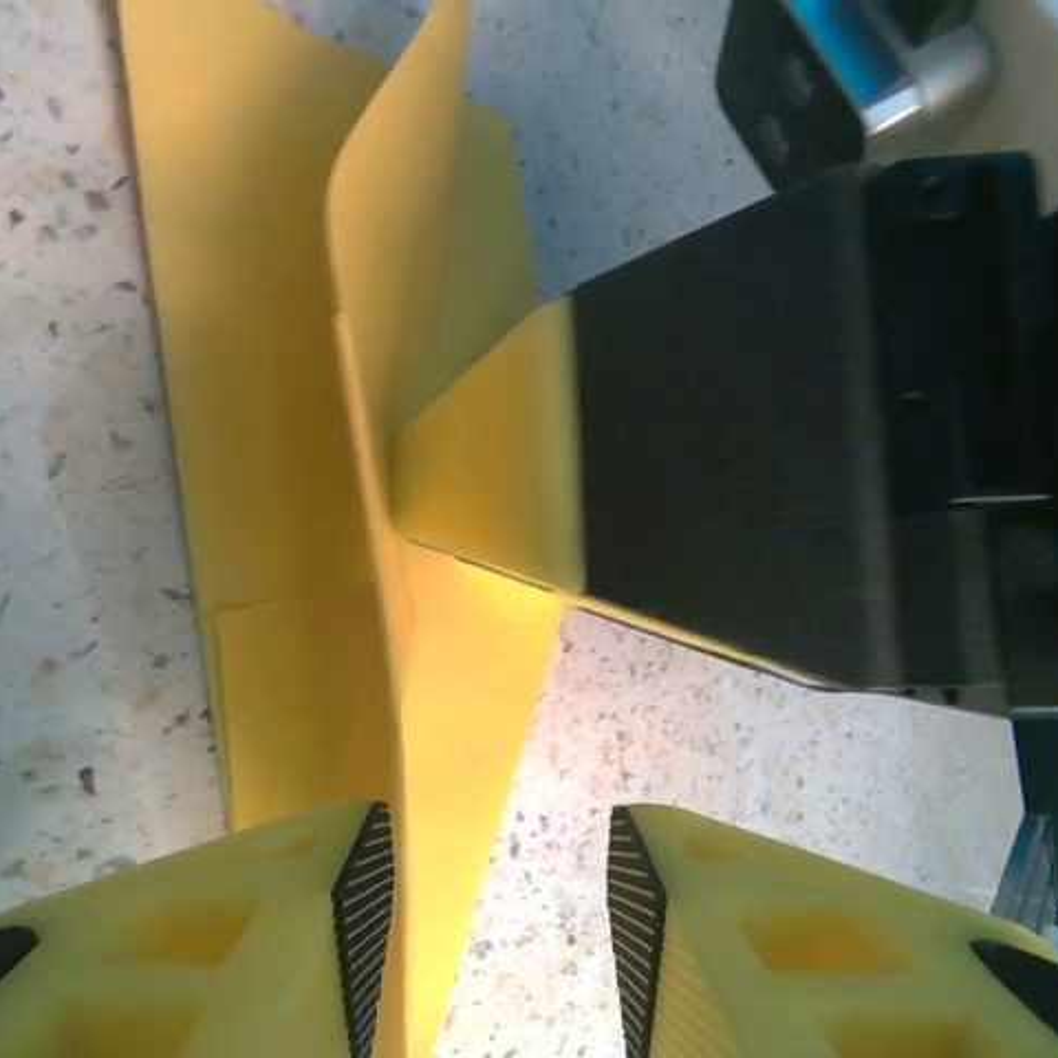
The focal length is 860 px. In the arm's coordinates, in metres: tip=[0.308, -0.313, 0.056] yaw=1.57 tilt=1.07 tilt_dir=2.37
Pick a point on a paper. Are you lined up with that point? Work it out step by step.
Paper: at (258, 331)
Spot straight below the gripper: (250, 811)
Offset right in the image ≈ -0.004 m
Offset up in the image ≈ 0.071 m
Image right, in the arm's axes = (cos(yaw), sin(yaw)) = (cos(1.57), sin(1.57)) = (0.001, 1.000)
Image up, in the arm's axes = (-sin(yaw), cos(yaw)) = (-1.000, 0.001)
Move = offset right × image right + offset up × image up = -0.004 × (0.001, 1.000) + 0.071 × (-1.000, 0.001) = (-0.071, -0.004) m
New position = tip + move = (0.308, -0.313) + (-0.071, -0.004) = (0.237, -0.317) m
Distance to move = √((-0.071)² + (-0.004)²) = 0.071 m
Lined up (within 0.02 m)? 0.071 ≥ 0.02, so no
